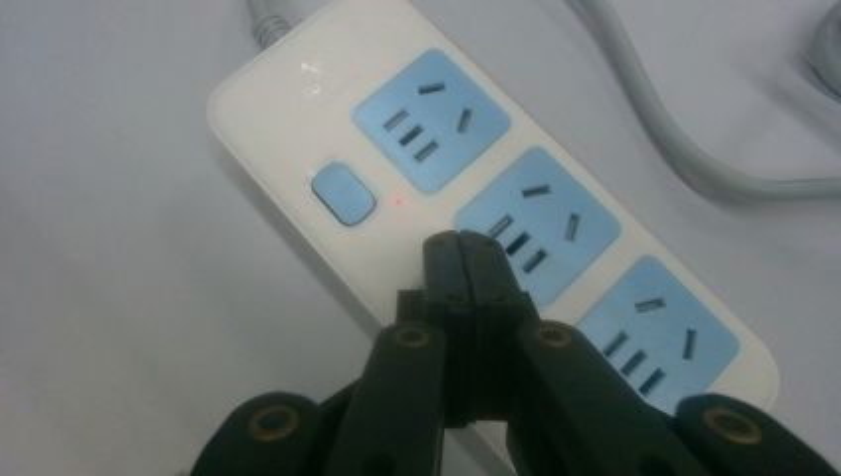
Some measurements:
Suppose the blue switch gets towed away from the power strip. Which side of the blue switch is at the front, left or right?
left
If this shot were printed on clear film and looked at from the back, would the power strip appear on the right or left of the blue switch?
left
